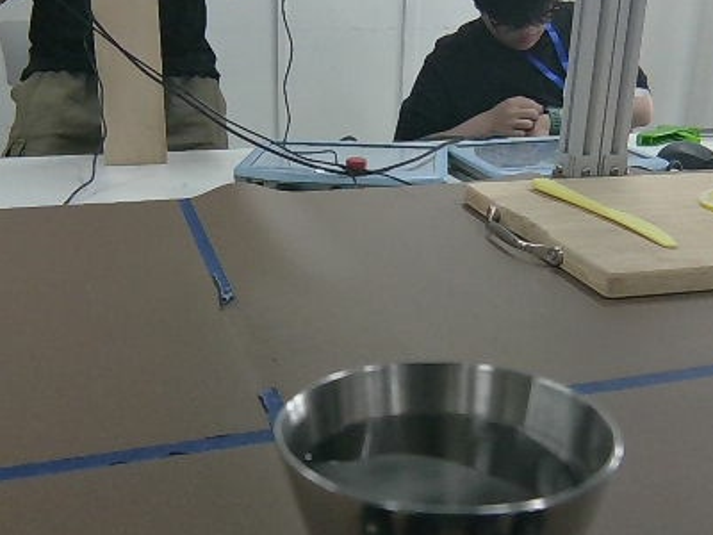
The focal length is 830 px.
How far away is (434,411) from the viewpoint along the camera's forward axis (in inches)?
7.83

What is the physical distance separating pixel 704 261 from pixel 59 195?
0.85 m

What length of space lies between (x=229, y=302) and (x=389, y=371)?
320 mm

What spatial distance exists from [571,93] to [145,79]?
710 millimetres

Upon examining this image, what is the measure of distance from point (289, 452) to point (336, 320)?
31.0 centimetres

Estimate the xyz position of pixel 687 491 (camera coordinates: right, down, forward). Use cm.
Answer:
(13.2, 9.0, 33.0)

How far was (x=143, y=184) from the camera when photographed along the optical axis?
1175 millimetres

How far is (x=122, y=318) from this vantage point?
19.02 inches

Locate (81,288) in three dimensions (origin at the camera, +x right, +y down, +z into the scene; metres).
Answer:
(-0.174, 0.013, 0.527)

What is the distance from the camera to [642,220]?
63.0 cm

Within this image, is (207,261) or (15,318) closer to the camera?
(15,318)

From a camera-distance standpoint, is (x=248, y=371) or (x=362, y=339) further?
(x=362, y=339)

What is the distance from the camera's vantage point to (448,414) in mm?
198

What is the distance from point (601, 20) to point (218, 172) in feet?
2.22

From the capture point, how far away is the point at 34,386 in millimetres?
404

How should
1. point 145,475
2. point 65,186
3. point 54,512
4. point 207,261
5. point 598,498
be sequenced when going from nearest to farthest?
1. point 598,498
2. point 54,512
3. point 145,475
4. point 207,261
5. point 65,186

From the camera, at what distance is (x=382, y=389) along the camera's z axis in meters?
0.20

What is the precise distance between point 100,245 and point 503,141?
0.88m

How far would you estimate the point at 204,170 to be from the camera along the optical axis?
1.27 metres

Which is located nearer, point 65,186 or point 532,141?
point 65,186

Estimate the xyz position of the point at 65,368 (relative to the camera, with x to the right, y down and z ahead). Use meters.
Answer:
(-0.148, 0.051, 0.423)

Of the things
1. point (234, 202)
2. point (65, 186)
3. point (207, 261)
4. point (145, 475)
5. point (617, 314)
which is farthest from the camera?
point (65, 186)

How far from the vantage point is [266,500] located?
32.1 cm
